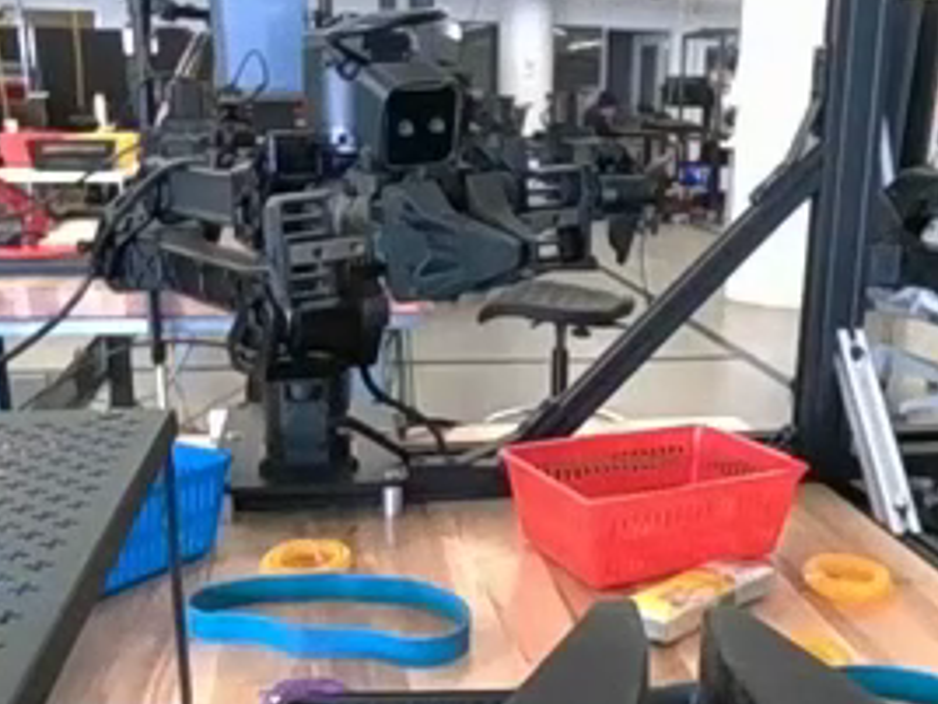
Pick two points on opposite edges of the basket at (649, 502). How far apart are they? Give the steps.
Physical size ≈ 15.4 cm
Edges: (524, 521), (794, 483)
Size in pixels = √((794 − 524)² + (521 − 483)²) = 273 px
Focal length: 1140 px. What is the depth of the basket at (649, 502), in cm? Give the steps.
Depth = focal length × physical size ÷ size in pixels = 1140 × 15.4 ÷ 273 = 64.3 cm
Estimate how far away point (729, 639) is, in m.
0.095
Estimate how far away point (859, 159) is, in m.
0.745
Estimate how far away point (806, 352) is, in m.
0.787
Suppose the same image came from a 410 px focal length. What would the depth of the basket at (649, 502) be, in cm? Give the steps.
Depth = focal length × physical size ÷ size in pixels = 410 × 15.4 ÷ 273 = 23.1 cm
